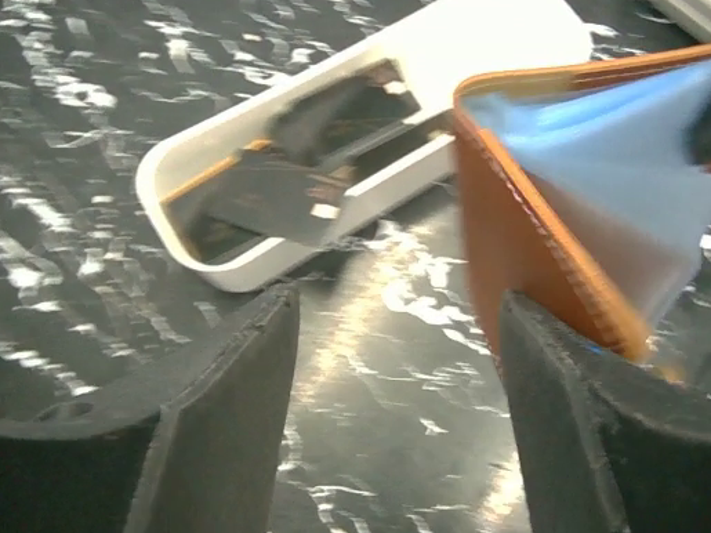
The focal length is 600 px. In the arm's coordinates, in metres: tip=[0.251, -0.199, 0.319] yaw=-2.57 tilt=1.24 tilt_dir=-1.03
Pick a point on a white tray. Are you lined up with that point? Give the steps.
White tray: pixel (501, 25)
Spot straight below the gripper: (370, 401)
Gap right in the picture ≈ 0.098 m
Gap up in the picture ≈ 0.280 m
Picture right, in the arm's axes = (cos(yaw), sin(yaw)) = (cos(-2.57), sin(-2.57)) = (-0.841, -0.541)
Picture up, in the arm's axes = (-sin(yaw), cos(yaw)) = (0.541, -0.841)
Move = gap right × picture right + gap up × picture up = 0.098 × (-0.841, -0.541) + 0.280 × (0.541, -0.841) = (0.069, -0.288) m
Goal = tip + move = (0.251, -0.199) + (0.069, -0.288) = (0.320, -0.487) m
Length of the move = √(0.069² + (-0.288)²) = 0.296 m
Lined up (within 0.02 m)? 0.296 ≥ 0.02, so no
